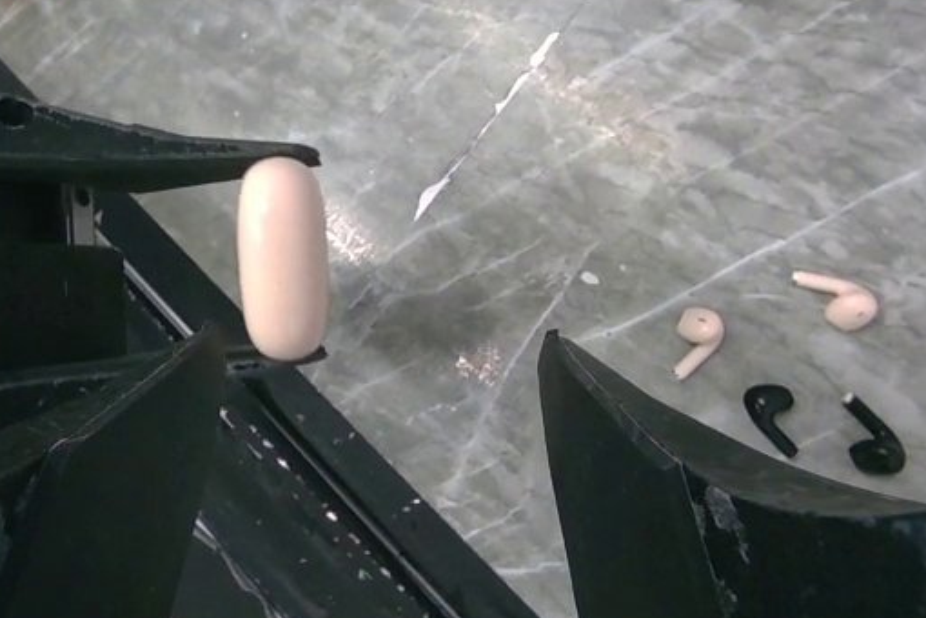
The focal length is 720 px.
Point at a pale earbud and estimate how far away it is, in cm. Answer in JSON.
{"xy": [699, 326], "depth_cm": 29.5}
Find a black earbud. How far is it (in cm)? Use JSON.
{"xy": [767, 402], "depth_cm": 28.4}
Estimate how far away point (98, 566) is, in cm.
9.1
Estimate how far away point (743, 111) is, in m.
0.303
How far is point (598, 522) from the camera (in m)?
0.104
